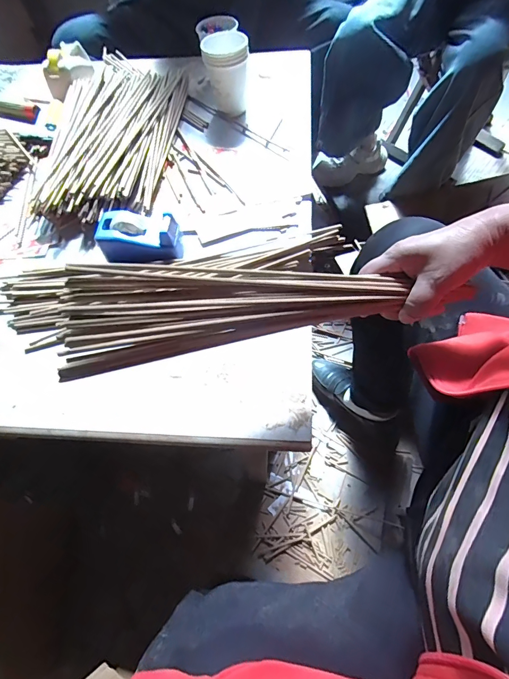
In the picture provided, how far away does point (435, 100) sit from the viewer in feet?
2.26

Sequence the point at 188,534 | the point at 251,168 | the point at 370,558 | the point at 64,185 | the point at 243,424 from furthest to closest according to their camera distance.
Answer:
the point at 188,534 > the point at 370,558 > the point at 251,168 > the point at 64,185 > the point at 243,424

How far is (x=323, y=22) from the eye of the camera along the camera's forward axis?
2.560 ft

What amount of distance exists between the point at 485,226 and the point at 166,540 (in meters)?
0.75

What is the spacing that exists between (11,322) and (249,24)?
3.114ft

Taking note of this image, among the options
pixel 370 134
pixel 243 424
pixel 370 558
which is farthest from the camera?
pixel 370 134

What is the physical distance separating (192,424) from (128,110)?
555mm

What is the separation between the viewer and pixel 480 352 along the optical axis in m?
0.37

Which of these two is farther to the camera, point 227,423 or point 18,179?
point 18,179

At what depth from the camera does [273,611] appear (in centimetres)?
30.6

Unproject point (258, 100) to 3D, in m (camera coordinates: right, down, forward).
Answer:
(0.007, -0.428, 0.655)

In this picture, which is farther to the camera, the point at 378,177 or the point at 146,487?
the point at 378,177

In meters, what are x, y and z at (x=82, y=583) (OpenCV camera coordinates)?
(-0.325, 0.459, 0.691)

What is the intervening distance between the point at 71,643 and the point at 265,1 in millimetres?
1375

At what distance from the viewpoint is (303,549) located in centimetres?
68.4

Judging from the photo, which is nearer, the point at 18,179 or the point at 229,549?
the point at 18,179

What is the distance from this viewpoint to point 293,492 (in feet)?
2.41

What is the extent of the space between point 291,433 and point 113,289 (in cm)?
28.0

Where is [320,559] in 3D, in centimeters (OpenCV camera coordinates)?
(12.2, 40.5, 67.5)

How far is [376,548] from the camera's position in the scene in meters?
0.68

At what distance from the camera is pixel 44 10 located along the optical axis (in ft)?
5.59

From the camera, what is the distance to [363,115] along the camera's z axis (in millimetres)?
836

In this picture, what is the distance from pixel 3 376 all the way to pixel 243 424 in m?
0.28
